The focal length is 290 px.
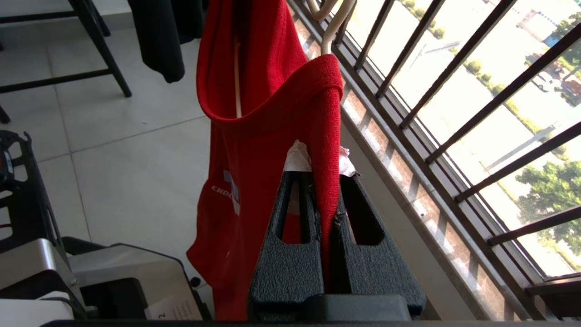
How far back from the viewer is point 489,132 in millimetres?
689

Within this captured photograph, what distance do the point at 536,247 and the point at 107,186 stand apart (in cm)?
125.3

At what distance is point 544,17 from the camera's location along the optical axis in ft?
1.750

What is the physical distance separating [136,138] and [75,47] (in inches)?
22.18

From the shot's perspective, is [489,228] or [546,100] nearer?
[546,100]

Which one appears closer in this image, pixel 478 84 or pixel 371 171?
pixel 478 84

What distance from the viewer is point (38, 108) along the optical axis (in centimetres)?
108.0

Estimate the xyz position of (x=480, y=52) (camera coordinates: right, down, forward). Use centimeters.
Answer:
(41.5, -24.8, 64.9)

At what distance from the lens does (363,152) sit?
3.079 feet

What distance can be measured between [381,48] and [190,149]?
751 mm

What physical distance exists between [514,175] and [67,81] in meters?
1.414

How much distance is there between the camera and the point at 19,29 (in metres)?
1.247

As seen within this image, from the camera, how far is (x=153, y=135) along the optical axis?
111.0cm

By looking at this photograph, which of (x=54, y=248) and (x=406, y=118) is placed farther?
(x=406, y=118)

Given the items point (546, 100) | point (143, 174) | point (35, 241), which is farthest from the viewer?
point (143, 174)

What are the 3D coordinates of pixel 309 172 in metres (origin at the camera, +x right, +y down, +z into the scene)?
(0.006, 0.003, 0.106)

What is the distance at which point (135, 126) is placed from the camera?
1.115 m

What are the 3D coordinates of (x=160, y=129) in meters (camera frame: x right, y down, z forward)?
(-0.508, -0.133, 1.128)

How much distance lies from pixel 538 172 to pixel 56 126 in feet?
4.790

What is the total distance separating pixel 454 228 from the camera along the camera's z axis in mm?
804

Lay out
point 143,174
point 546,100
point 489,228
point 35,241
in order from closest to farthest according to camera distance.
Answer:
point 35,241 → point 546,100 → point 489,228 → point 143,174

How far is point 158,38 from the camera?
516 millimetres

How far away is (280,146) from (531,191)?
2.465ft
